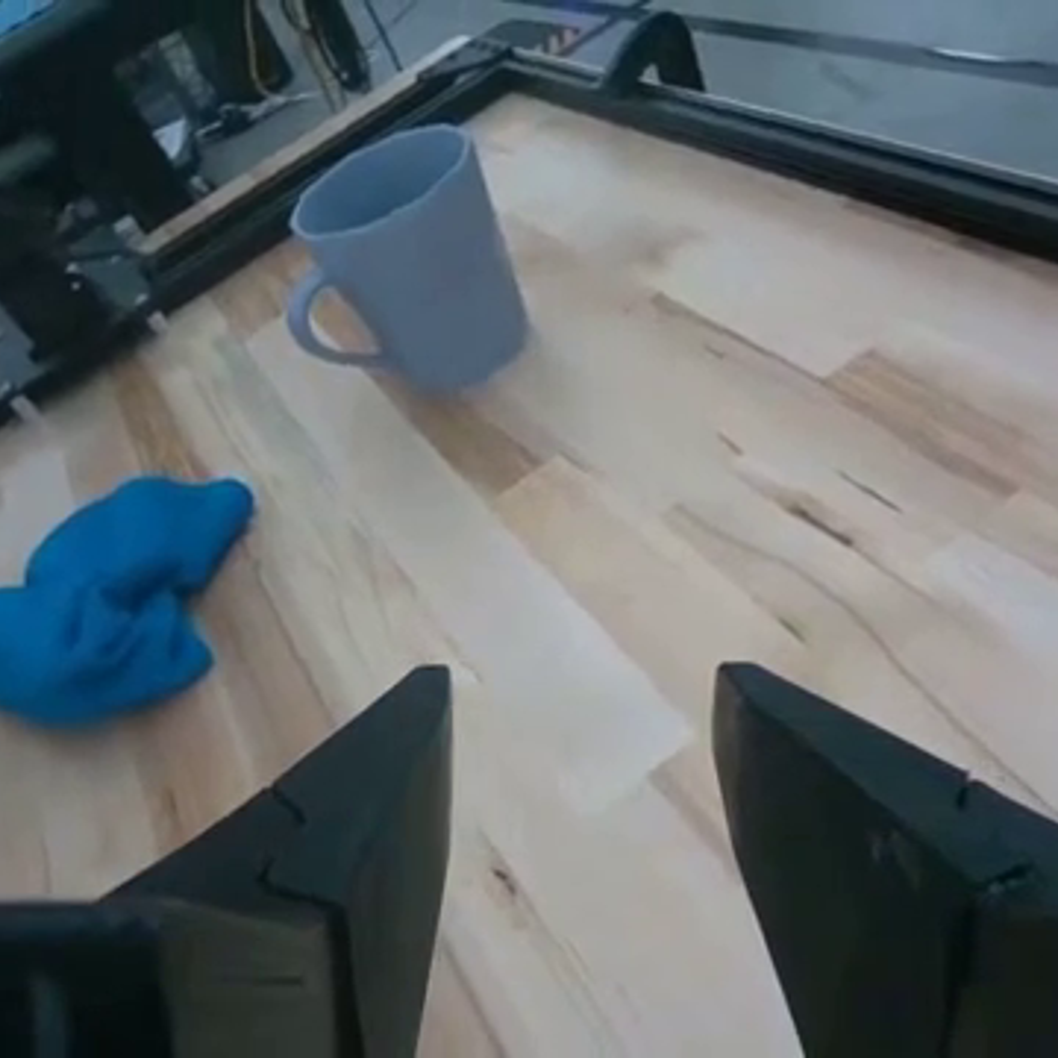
Query: Tell me if the grey-blue mug is wider than 5 cm. Return a boolean.
Result: true
Query: What depth does the camera see the grey-blue mug at in cm?
Result: Close to 39.4 cm.
